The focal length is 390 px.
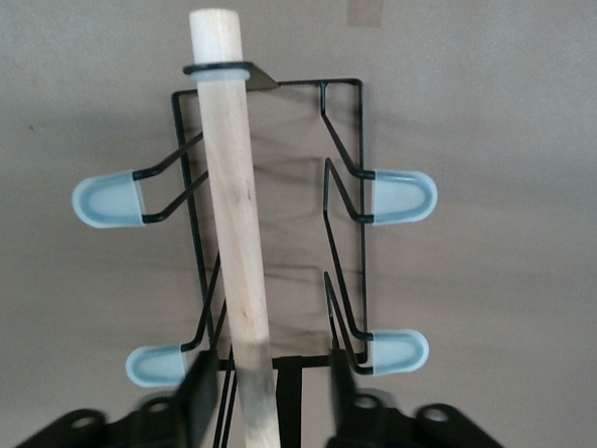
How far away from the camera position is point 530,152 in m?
0.285

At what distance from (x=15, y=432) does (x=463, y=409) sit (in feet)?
1.387

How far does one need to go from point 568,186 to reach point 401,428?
0.266m

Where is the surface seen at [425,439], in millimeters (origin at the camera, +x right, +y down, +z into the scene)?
(33, 57, 102)

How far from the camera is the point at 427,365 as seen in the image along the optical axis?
1.124 feet

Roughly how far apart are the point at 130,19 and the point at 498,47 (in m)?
0.250

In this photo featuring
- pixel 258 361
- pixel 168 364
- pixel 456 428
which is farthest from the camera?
pixel 168 364

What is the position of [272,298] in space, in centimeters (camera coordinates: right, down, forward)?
(-2.2, 6.2, 32.3)

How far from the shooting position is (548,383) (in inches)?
13.66

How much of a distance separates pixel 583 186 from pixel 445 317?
145 millimetres

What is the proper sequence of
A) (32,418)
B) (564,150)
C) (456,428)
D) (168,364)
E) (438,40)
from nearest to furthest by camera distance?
(456,428)
(168,364)
(438,40)
(564,150)
(32,418)

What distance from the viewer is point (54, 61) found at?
268 millimetres

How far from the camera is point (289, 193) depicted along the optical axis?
29.6 centimetres

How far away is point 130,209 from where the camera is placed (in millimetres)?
140

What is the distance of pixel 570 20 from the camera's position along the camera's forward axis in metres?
0.258

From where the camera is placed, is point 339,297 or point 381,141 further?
point 339,297

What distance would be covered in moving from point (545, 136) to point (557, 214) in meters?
0.063

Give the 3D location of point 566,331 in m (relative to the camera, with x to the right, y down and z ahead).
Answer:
(0.228, 0.092, 0.331)

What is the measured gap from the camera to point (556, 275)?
1.033 ft

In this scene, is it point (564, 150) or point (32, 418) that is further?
point (32, 418)

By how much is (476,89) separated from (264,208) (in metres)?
0.175

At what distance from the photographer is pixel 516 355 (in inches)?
13.33

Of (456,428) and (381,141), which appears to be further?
(381,141)
